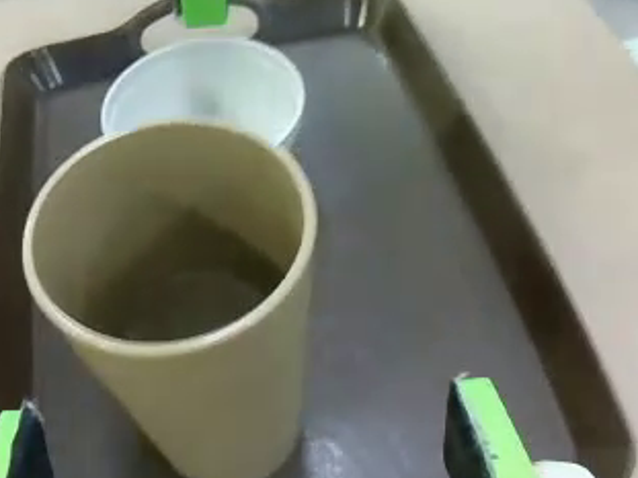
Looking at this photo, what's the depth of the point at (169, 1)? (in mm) It's 499 mm away.
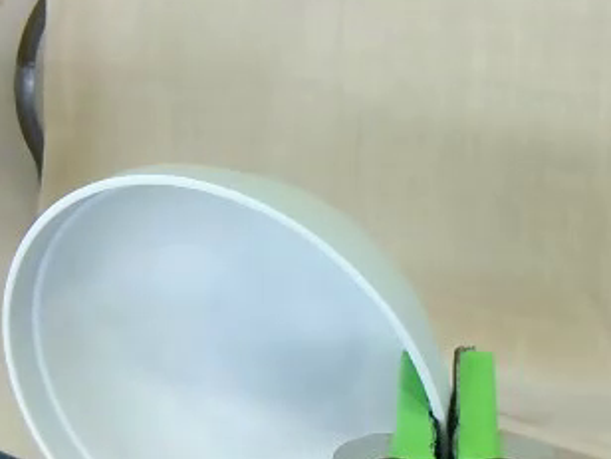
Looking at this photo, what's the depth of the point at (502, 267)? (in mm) It's 365 mm away.
